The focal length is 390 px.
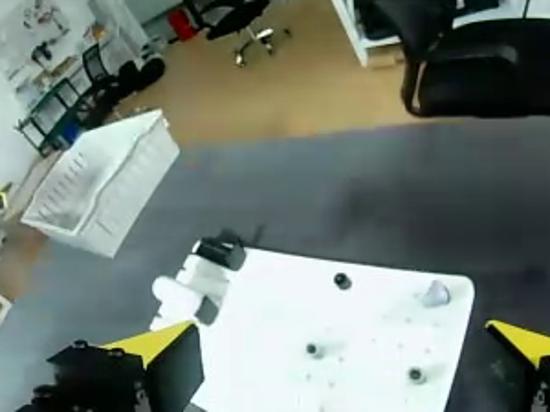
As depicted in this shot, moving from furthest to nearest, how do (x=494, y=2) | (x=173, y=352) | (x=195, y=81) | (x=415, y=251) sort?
(x=195, y=81) → (x=494, y=2) → (x=415, y=251) → (x=173, y=352)

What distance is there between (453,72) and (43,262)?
109.2 cm

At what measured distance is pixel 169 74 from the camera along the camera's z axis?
12.904 feet

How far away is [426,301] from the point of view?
0.25m

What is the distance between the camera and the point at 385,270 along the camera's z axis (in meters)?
0.29

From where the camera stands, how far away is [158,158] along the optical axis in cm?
60.2

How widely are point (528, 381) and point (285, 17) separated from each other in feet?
12.06

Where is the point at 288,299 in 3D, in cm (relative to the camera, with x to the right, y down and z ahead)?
(1.0, 7.9, 32.4)

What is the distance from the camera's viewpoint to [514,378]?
0.08 meters

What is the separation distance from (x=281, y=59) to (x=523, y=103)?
6.913ft

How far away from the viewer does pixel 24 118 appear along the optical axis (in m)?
3.38

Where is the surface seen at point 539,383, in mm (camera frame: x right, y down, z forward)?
(56, 41, 65)

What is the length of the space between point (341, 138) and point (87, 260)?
1.466ft

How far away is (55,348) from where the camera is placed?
485mm

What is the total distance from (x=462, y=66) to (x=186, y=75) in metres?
3.11

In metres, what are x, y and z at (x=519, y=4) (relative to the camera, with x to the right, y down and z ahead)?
(1.093, -0.956, 1.363)

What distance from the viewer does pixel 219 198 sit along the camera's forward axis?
49.1 centimetres

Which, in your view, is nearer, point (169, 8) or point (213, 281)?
point (213, 281)

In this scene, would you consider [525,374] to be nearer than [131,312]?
Yes

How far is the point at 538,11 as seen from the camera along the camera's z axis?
4.407 feet

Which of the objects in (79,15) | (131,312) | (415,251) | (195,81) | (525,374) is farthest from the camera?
(79,15)

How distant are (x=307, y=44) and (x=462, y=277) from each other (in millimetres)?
2651

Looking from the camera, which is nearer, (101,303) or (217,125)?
(101,303)
